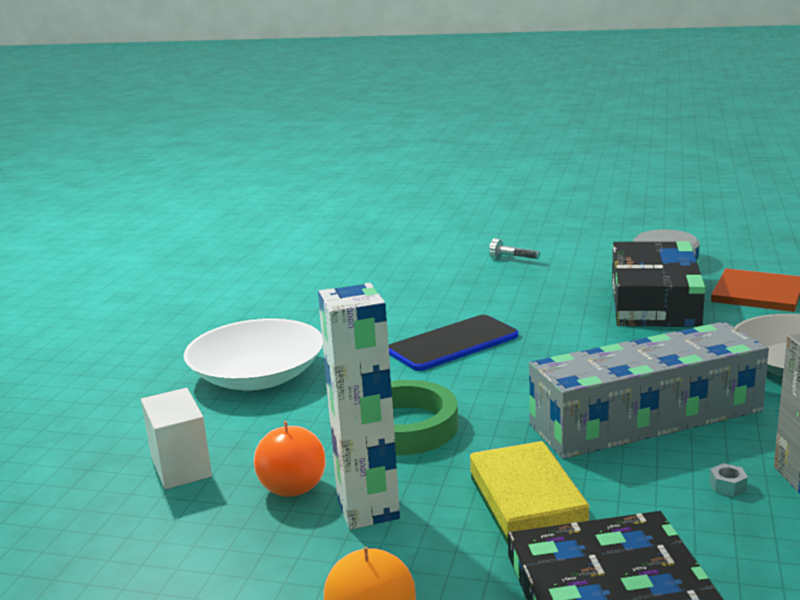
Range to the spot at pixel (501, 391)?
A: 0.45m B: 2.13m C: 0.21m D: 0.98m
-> D: 0.98m
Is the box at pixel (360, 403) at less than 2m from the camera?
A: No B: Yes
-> B: Yes
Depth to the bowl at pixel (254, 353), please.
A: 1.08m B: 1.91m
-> A: 1.08m
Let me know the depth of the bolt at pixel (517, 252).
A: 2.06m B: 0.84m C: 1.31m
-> C: 1.31m
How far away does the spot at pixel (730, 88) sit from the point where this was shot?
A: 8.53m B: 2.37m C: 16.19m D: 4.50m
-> B: 2.37m
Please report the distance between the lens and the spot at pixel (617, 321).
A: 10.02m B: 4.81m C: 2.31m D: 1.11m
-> D: 1.11m
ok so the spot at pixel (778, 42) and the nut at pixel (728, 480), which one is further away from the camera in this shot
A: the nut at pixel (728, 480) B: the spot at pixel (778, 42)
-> B: the spot at pixel (778, 42)
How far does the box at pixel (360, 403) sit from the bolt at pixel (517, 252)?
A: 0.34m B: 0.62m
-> B: 0.62m
